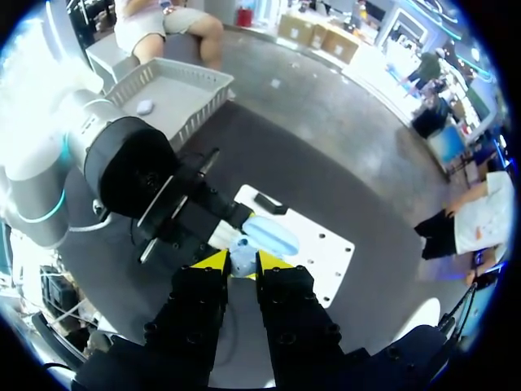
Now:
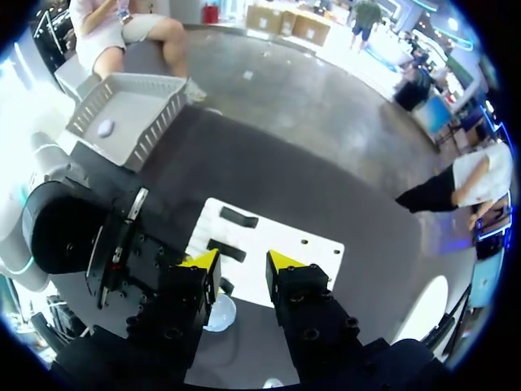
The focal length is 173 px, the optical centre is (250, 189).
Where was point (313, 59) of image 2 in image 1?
[339, 75]
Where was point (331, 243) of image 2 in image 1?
[344, 242]
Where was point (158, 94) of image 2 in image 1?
[203, 85]
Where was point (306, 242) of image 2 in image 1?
[323, 236]
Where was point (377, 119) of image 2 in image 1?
[393, 142]
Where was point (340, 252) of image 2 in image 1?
[351, 250]
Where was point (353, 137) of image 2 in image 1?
[368, 157]
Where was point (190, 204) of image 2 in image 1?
[227, 187]
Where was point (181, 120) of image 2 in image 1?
[222, 114]
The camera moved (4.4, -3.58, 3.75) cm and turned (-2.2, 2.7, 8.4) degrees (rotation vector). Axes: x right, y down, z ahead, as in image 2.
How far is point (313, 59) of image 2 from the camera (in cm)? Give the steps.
In image 1: (339, 75)
Lens distortion: too large to triangulate
Depth by eye ≈ 167.5 cm
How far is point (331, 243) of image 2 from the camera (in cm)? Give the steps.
In image 1: (344, 242)
Lens distortion: too large to triangulate
Depth by eye ≈ 30.5 cm
